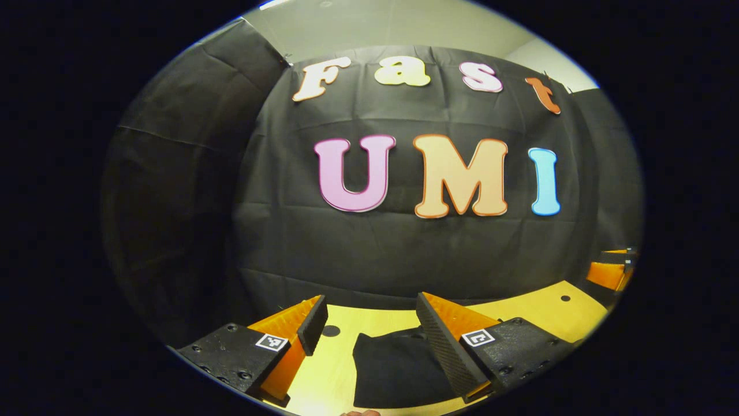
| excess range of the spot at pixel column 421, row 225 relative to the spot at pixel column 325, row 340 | 24.0 cm. |
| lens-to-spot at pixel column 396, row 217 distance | 58.3 cm. |
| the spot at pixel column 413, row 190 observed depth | 56.4 cm. |
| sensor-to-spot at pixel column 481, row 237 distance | 52.0 cm. |
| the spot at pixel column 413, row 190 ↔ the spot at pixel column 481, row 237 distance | 29.2 cm. |
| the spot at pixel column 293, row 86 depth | 65.9 cm. |
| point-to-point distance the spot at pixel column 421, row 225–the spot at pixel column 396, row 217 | 8.5 cm. |
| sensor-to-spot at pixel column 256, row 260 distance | 64.9 cm. |
